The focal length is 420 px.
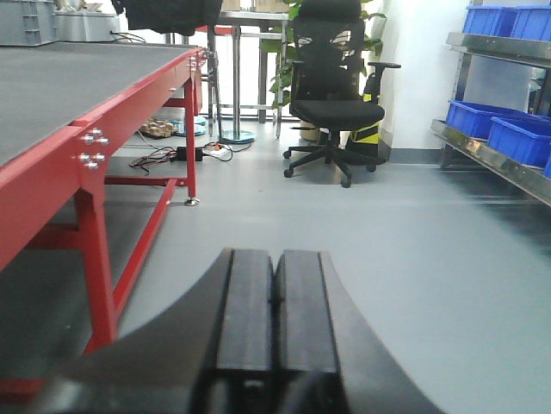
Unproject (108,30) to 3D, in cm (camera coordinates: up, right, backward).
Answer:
(86.6, -88.0, -238.2)

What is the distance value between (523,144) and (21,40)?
232.8cm

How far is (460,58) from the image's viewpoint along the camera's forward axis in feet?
9.04

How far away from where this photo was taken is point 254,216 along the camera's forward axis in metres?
2.19

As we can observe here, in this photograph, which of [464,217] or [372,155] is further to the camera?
[372,155]

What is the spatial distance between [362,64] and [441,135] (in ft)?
2.66

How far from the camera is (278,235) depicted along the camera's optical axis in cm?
201.4

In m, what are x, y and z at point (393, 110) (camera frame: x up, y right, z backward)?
(0.528, 0.881, -2.987)

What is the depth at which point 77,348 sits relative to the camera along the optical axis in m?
1.30

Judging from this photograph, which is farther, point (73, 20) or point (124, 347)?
point (73, 20)

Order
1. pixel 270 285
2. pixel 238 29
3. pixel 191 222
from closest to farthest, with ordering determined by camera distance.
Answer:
pixel 270 285 < pixel 191 222 < pixel 238 29

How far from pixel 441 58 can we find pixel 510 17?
0.65 meters

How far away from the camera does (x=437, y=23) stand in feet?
9.00

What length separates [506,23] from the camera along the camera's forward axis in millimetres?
2187

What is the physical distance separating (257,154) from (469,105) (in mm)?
1437

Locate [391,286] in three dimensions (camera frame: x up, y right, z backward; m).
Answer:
(-0.392, 0.485, -1.666)

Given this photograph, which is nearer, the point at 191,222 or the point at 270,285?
the point at 270,285

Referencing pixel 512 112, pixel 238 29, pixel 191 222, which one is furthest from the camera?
pixel 238 29

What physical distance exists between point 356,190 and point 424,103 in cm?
86.2

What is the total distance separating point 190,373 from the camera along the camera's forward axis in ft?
0.22

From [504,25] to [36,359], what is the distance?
2496 mm

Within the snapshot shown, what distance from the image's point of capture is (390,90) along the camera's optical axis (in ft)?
9.96

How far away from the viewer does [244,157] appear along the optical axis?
3.08m
